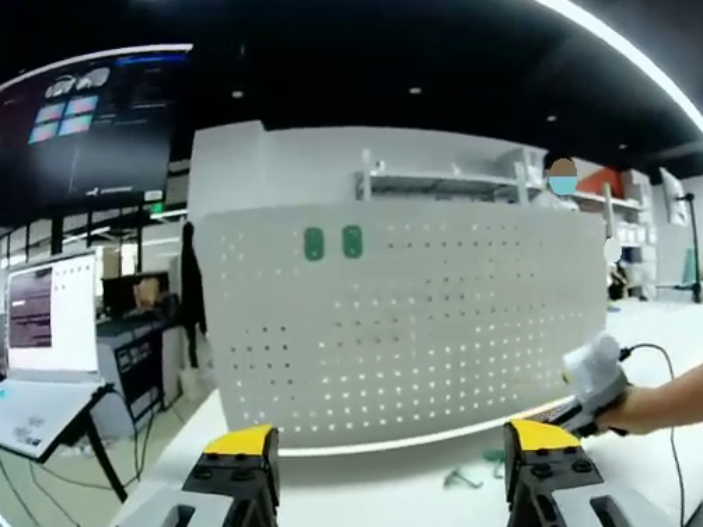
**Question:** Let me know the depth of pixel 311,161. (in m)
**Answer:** Roughly 2.909 m

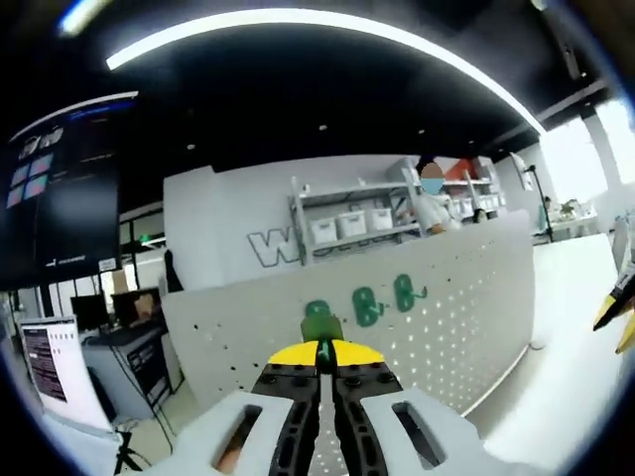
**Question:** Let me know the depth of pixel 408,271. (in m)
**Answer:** Roughly 0.231 m

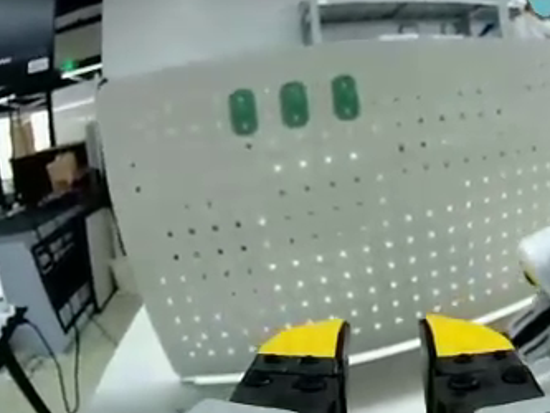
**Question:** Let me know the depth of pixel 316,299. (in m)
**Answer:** Roughly 0.386 m

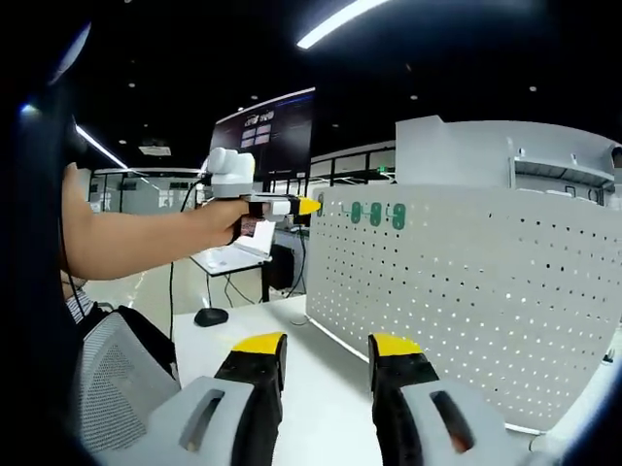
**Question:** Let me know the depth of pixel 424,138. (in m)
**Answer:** Roughly 2.465 m

